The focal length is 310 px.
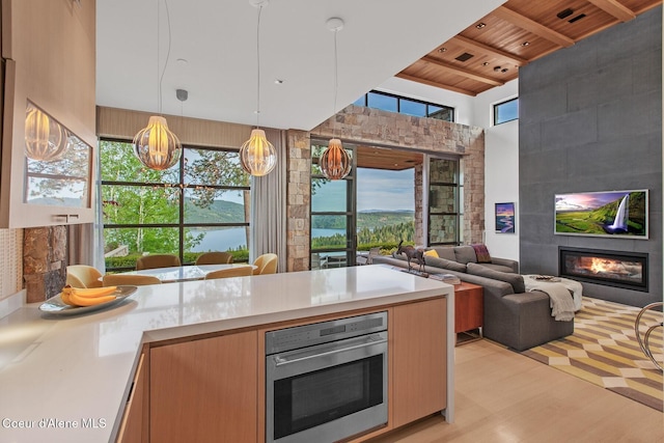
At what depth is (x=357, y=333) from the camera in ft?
5.44

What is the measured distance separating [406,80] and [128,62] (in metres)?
5.57

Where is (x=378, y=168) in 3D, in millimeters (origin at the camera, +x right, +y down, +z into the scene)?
(1249, -1431, 8500)

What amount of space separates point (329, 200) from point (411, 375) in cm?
449

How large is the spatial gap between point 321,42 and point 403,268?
284 centimetres

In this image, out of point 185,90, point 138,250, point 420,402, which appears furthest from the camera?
point 138,250

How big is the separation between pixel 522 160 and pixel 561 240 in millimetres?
1679

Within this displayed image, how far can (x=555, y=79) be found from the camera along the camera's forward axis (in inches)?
218

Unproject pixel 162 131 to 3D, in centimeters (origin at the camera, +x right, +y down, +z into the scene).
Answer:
(-153, -81, 284)

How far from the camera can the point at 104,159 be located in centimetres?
470

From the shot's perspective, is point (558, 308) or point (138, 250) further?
point (138, 250)

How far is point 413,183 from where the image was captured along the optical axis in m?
8.59

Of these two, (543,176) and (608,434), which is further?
(543,176)

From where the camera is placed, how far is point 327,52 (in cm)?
292

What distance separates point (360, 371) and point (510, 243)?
21.4 ft

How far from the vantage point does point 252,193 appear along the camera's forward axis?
535 centimetres

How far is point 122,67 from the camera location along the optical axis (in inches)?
127

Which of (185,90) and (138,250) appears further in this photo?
(138,250)

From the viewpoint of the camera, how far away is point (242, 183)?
5543mm

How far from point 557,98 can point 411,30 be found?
14.6 ft

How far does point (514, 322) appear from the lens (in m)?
3.13

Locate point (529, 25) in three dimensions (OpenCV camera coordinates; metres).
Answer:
(3.09, -3.06, 4.91)

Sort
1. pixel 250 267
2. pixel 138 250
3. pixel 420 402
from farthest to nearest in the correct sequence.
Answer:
pixel 138 250 > pixel 250 267 > pixel 420 402
